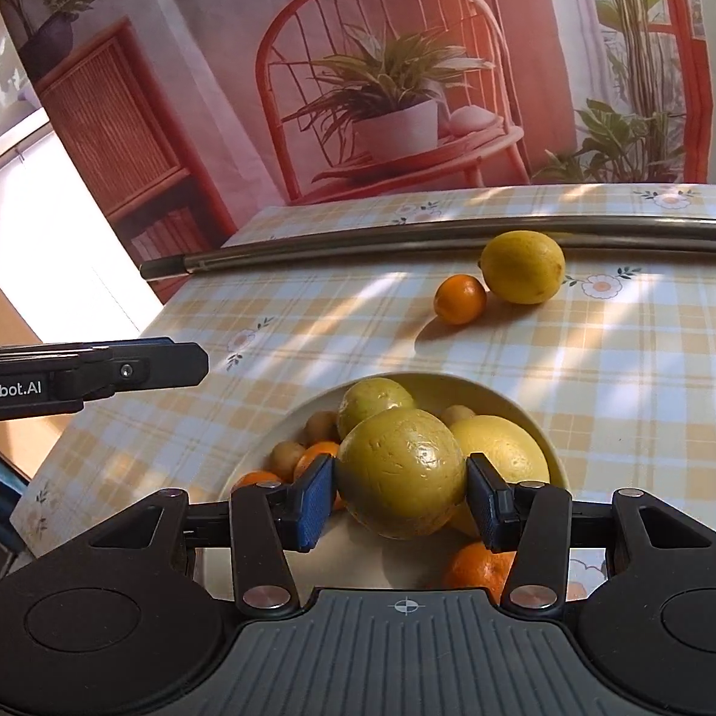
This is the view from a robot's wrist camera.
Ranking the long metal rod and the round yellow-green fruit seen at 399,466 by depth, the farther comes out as the long metal rod.
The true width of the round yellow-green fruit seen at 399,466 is 4 centimeters.
